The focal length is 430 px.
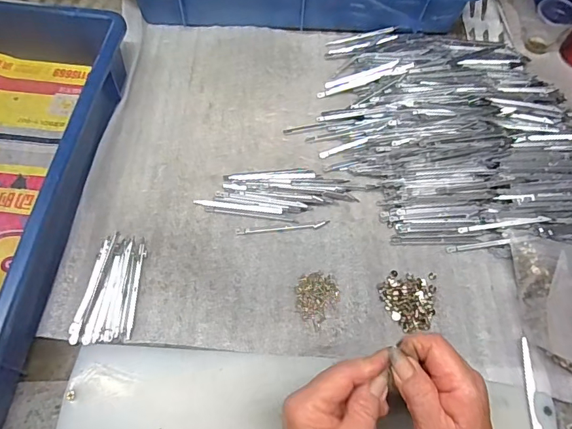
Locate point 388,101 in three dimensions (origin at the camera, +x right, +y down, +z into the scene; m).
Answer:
(0.114, -0.125, 0.485)

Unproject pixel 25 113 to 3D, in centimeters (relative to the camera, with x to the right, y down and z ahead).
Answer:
(-28.4, -10.9, 47.0)

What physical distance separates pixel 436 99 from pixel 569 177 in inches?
6.20

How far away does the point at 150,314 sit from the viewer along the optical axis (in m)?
0.385

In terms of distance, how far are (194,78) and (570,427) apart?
20.14 inches

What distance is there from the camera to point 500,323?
0.392 meters

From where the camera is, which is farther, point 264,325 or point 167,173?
point 167,173

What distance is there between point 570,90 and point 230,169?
1.411 feet

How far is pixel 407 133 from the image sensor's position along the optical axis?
45.9 centimetres

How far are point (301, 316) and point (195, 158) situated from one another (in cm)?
20.4

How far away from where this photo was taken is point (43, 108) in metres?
0.476

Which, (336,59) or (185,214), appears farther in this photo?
(336,59)

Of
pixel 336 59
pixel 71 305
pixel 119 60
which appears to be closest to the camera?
pixel 71 305

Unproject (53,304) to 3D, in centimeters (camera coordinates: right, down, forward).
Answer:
(-20.6, 7.9, 37.6)

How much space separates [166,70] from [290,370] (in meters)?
0.373

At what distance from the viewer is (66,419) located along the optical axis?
0.335 m

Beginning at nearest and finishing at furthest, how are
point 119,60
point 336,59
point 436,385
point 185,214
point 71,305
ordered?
point 436,385 < point 71,305 < point 185,214 < point 119,60 < point 336,59

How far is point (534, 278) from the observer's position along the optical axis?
1.316 ft

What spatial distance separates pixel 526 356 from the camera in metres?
0.370

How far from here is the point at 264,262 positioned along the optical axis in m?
0.415

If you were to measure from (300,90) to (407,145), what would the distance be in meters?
0.149

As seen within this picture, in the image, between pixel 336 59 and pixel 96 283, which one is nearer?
pixel 96 283

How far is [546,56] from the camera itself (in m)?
0.550
